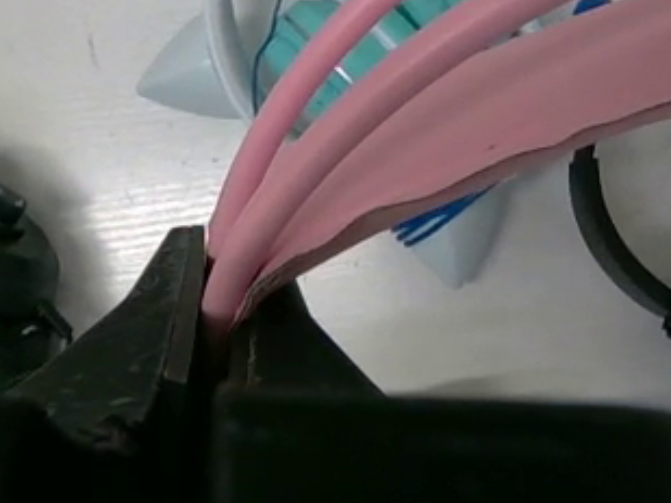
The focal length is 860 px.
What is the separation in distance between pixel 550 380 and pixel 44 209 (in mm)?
259

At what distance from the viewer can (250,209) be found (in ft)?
0.34

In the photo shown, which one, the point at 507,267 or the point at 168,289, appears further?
the point at 507,267

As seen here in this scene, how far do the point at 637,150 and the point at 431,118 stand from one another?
0.32 metres

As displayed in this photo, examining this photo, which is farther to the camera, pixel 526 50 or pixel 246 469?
pixel 526 50

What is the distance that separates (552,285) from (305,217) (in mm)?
315

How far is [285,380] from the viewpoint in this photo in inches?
3.38

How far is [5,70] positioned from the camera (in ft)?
1.39

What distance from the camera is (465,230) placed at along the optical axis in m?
0.37

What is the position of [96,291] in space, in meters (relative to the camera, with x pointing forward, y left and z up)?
(0.425, 0.120, -0.020)

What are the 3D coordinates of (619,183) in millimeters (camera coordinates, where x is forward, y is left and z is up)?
(396, -128, 32)

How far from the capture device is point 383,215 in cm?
10.2

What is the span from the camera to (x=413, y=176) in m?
0.10

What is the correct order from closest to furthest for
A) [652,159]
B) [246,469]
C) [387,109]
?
[246,469] → [387,109] → [652,159]

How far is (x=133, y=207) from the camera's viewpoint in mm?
420

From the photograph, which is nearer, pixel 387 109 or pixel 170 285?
pixel 387 109

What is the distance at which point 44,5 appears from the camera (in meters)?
0.42

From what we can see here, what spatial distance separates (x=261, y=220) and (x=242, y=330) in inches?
0.54

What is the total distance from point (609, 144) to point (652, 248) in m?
0.05

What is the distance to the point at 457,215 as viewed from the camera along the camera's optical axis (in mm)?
365

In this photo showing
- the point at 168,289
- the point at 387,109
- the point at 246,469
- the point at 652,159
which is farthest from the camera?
the point at 652,159

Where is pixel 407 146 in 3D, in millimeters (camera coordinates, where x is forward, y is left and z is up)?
(100, -8, 12)
